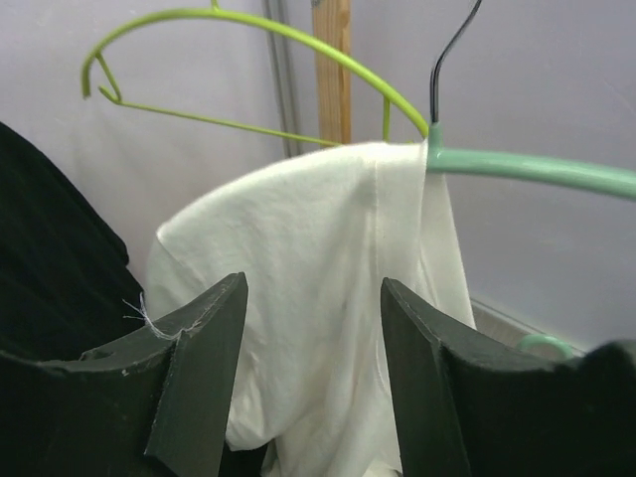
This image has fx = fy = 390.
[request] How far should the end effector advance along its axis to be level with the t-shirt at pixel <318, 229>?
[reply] approximately 36 mm
